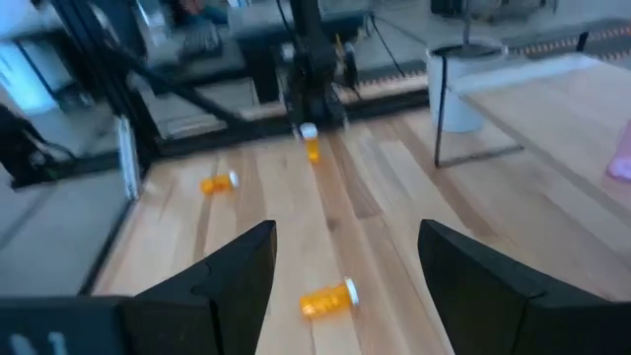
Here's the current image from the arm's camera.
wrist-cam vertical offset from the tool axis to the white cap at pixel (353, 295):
Down 18 cm.
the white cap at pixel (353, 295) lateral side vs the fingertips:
Right.
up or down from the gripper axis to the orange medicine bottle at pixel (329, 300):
Down.
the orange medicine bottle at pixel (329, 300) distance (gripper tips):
27 cm.
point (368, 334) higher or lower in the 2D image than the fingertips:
Lower.
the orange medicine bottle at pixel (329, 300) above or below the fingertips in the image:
Below.
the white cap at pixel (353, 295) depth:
34 cm.
